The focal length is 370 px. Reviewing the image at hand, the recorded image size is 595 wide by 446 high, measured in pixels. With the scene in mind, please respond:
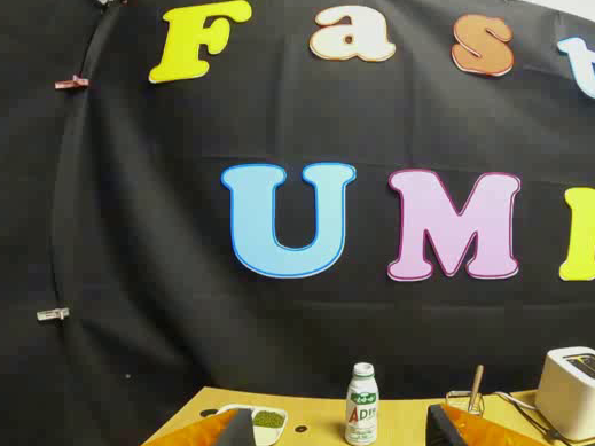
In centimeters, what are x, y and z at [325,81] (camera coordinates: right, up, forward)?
(6.5, 42.7, 91.1)

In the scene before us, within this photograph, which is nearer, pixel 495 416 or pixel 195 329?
pixel 495 416

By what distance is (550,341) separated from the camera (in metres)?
0.805

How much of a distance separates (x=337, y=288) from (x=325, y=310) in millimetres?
71

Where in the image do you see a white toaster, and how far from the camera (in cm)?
[582, 391], 44.9 cm

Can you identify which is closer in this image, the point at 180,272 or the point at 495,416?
the point at 495,416

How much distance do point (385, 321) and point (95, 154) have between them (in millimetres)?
969

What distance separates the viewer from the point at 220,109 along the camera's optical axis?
934 millimetres

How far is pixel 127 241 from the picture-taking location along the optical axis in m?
0.920

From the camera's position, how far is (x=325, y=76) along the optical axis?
912 mm

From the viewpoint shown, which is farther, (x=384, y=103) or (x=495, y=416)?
(x=384, y=103)

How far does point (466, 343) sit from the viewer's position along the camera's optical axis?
835mm

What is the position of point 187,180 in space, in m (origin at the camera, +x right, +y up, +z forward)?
(-0.289, 0.127, 0.926)

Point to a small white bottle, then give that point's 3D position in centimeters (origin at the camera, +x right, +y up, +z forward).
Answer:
[361, 405], at (11.1, -38.1, 59.1)

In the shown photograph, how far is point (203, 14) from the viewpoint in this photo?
95.7 centimetres

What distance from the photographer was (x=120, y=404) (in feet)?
2.754

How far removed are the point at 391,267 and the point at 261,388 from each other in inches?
19.57

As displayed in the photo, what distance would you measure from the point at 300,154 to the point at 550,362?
0.820m

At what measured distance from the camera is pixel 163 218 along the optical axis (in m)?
0.921
